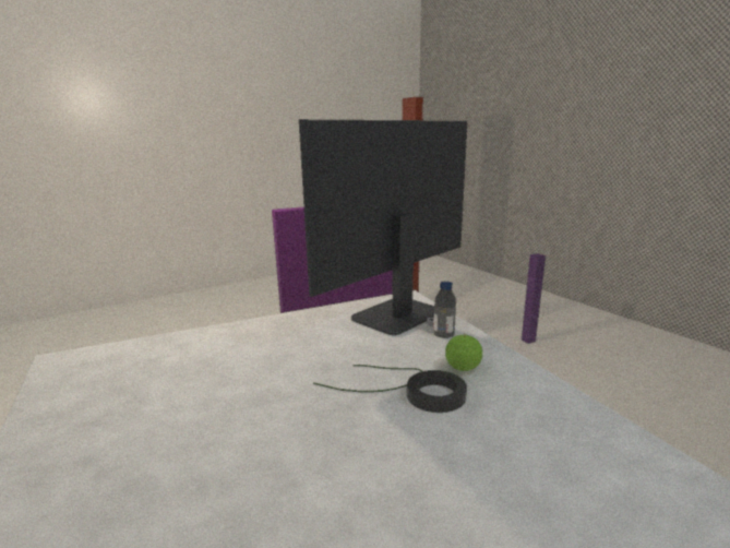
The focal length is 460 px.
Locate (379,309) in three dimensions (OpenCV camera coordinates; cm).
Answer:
(4.0, 9.9, 128.4)

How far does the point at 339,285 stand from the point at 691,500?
745 mm

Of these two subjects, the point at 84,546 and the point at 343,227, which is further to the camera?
the point at 343,227

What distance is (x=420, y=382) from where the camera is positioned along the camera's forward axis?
90.1cm

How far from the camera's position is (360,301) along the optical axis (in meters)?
1.372

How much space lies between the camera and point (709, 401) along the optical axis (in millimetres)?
2294

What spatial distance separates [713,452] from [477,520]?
1958 millimetres

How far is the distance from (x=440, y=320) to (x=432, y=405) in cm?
32.0

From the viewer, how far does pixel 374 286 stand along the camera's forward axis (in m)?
2.600

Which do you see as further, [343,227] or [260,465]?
[343,227]

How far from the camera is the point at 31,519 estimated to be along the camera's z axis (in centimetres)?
62.4

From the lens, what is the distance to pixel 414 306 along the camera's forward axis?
4.275 ft

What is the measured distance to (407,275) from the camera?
3.967 feet

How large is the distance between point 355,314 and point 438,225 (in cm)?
34.4

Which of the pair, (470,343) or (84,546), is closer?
(84,546)

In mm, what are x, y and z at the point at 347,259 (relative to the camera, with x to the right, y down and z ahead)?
(-40, -33, 1076)

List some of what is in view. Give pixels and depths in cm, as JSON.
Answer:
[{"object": "monitor", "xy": [381, 206], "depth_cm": 112.4}, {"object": "bottle", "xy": [444, 311], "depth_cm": 110.2}]

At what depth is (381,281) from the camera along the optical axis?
2.608 metres
